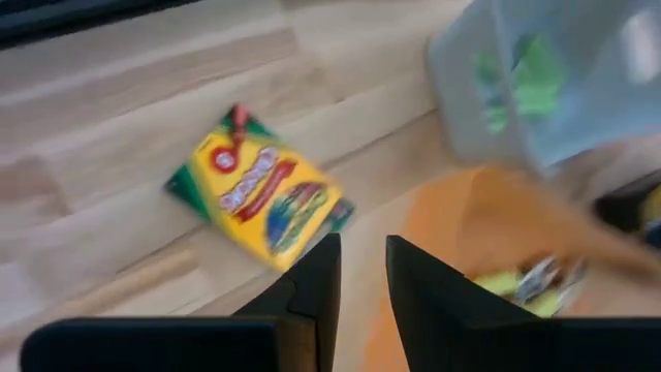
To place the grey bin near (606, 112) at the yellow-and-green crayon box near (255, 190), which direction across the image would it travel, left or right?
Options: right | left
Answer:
left
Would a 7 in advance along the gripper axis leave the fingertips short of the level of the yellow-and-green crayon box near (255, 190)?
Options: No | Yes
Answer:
No
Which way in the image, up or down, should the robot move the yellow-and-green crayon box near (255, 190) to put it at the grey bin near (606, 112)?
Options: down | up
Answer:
up
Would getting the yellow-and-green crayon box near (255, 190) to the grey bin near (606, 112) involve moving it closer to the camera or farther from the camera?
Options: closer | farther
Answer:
farther
